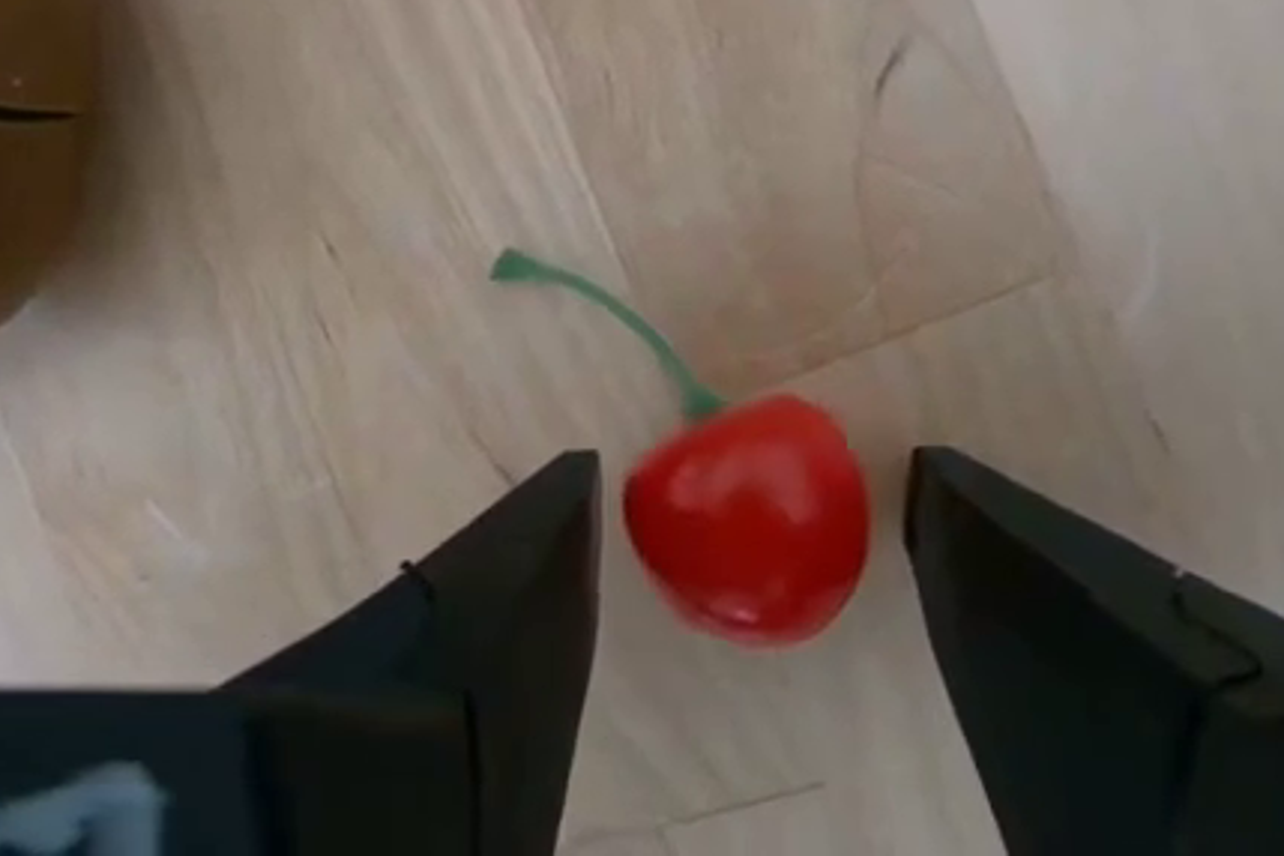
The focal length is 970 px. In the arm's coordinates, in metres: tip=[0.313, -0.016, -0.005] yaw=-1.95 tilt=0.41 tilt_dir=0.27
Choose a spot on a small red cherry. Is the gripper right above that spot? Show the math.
Small red cherry: at (746, 516)
Going straight down, the gripper lands at: (754, 489)
Error right in the picture ≈ 0.001 m
Error up in the picture ≈ -0.001 m
Picture right, in the arm's axes = (cos(yaw), sin(yaw)) = (cos(-1.95), sin(-1.95)) = (-0.370, -0.929)
Picture up, in the arm's axes = (-sin(yaw), cos(yaw)) = (0.929, -0.370)
Move = error right × picture right + error up × picture up = 0.001 × (-0.370, -0.929) + (-0.001) × (0.929, -0.370) = (-0.001, -0.001) m
New position = tip + move = (0.313, -0.016) + (-0.001, -0.001) = (0.312, -0.017) m
Distance to move = √((-0.001)² + (-0.001)²) = 0.001 m
Lined up (within 0.02 m)? 0.001 < 0.02, so yes
